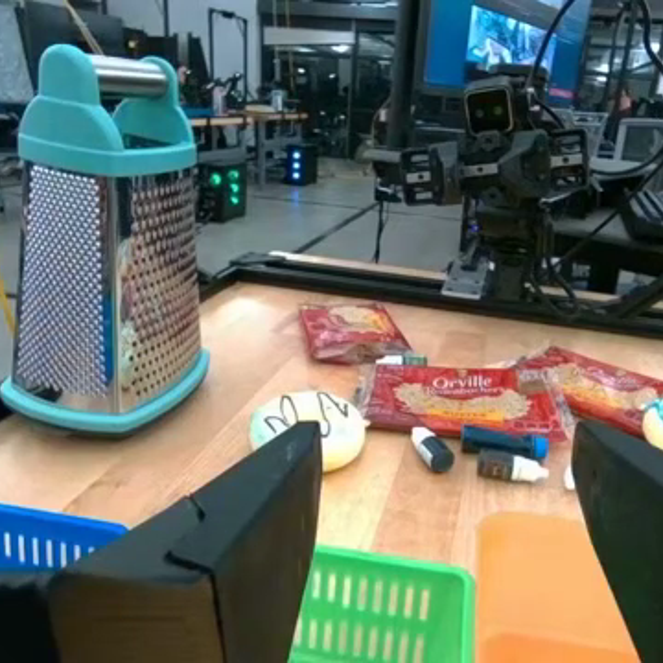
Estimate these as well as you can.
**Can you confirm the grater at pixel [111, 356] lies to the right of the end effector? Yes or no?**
no

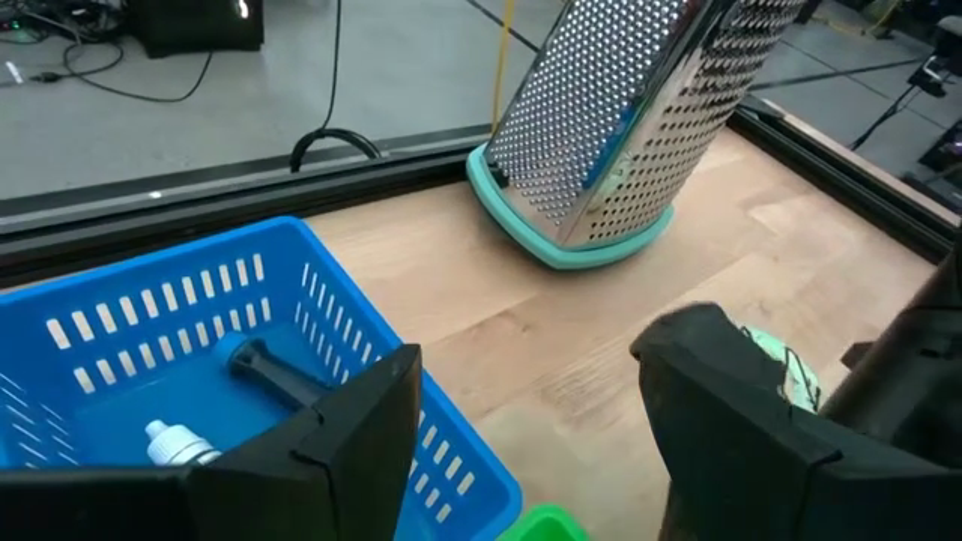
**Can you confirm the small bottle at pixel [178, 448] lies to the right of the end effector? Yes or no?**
no

